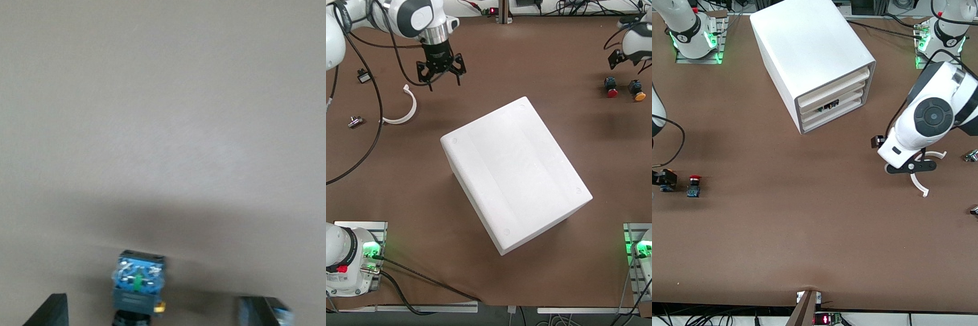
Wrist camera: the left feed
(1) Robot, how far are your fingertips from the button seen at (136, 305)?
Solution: Measured at the fingertips, my distance to the button seen at (136, 305) is 70 millimetres.
